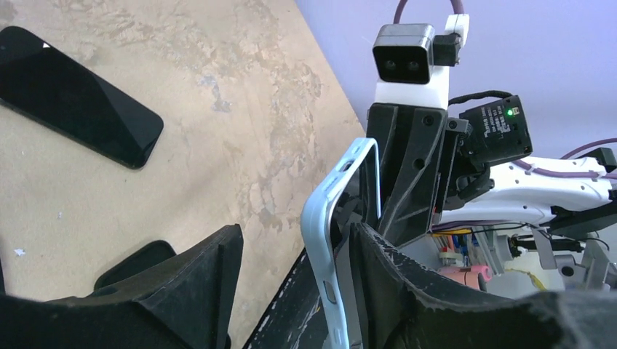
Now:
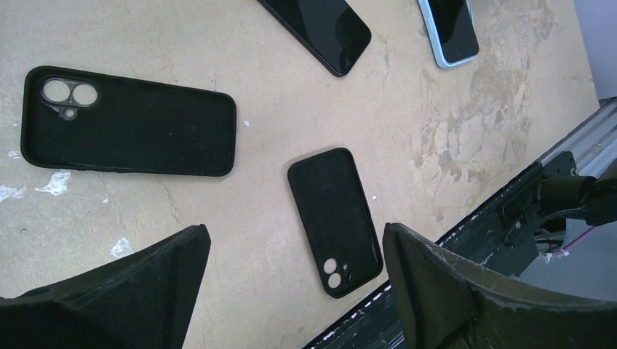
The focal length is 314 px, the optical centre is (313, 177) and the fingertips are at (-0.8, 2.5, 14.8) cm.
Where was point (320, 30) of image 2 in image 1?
[102, 127]
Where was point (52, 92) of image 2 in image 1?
out of view
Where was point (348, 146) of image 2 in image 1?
[163, 236]
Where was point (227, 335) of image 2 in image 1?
out of view
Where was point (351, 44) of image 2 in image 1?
[142, 134]
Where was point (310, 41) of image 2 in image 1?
[91, 140]
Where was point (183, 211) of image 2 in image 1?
out of view
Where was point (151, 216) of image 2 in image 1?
out of view
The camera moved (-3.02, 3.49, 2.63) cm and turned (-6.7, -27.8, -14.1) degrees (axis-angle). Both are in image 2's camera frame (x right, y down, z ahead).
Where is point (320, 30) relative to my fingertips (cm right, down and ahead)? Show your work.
Same point in image 1: (102, 127)
Lens distortion: small
Corrected for the turn = (102, 127) rotated by (6.7, 27.8, 14.1) degrees = (295, 73)
Parallax in y = 73 - 30 = 43 px
Pixels from centre = 73 - 177 = -104 px
Depth = (focal length * move down - pixels from centre * move ahead) / parallax = (314 * 3.49 - (-104) * 2.63) / 43 = (1095.86 - (-273.52)) / 43 = 1369.38 / 43 = 31.8 cm
Right of the camera = (x - centre x) * depth / focal length = (320 - 313) * 31.8 / 314 = 0.7 cm
Down from the camera = (y - centre y) * depth / focal length = (30 - 177) * 31.8 / 314 = -14.9 cm
Offset = (right, down, depth) - fingertips = (0.7, -14.9, 31.8) - (-0.8, 2.5, 14.8) = (1.5, -17.4, 17.0) cm
If I closed now, would that point be between the fingertips? no
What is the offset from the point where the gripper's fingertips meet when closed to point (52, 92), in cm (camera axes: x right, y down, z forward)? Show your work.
Same point in image 1: out of view, so can't triangulate
Depth by eye ≈ 23.3 cm
Right of the camera ≈ -19.7 cm
Down from the camera ≈ -6.4 cm
Offset = (right, down, depth) - fingertips = (-19.7, -6.4, 23.3) - (-0.8, 2.5, 14.8) = (-18.9, -8.9, 8.5) cm
If I closed now, would that point be between the fingertips? no
